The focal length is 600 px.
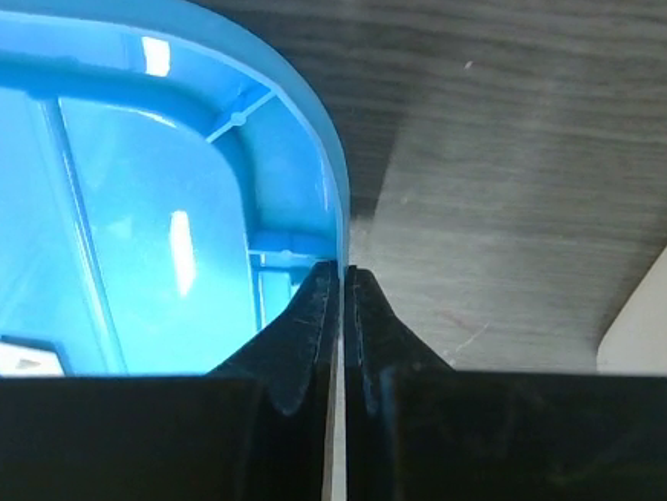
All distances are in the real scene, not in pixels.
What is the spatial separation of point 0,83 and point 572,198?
12.8 cm

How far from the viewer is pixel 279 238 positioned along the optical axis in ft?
0.480

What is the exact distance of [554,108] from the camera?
0.409 ft

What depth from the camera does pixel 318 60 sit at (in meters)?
0.118

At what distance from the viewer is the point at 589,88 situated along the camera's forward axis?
0.121 metres

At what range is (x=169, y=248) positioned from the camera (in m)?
0.149

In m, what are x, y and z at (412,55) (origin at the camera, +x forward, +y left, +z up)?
(0.117, -0.016, 0.039)

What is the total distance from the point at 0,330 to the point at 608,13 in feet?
0.568

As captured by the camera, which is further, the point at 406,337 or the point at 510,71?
the point at 510,71

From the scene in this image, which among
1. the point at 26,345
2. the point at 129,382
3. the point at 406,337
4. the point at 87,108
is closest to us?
the point at 129,382

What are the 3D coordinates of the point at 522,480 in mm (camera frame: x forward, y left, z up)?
(32, -10, -12)

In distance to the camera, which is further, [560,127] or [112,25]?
[560,127]

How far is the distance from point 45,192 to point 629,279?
6.02 inches

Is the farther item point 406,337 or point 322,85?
point 322,85

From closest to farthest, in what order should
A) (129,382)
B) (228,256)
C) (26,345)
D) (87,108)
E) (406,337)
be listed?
1. (129,382)
2. (406,337)
3. (87,108)
4. (228,256)
5. (26,345)

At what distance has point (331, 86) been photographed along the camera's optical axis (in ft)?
0.403

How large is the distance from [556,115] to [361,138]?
0.042 meters

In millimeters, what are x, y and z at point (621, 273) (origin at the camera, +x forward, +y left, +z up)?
(165, -80, -6)

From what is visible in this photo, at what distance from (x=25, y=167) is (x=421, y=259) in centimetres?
9.9

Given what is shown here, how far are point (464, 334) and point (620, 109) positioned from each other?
0.290ft

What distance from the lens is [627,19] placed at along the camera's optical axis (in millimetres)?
109

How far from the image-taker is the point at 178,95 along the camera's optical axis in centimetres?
11.9

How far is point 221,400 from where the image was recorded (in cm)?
3.5
